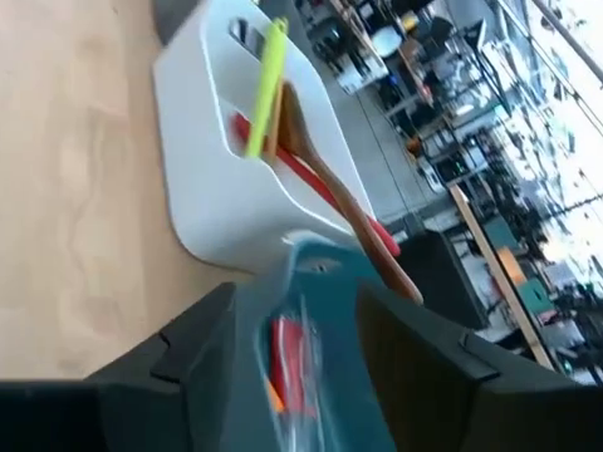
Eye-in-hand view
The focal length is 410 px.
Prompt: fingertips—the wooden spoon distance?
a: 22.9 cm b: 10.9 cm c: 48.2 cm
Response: a

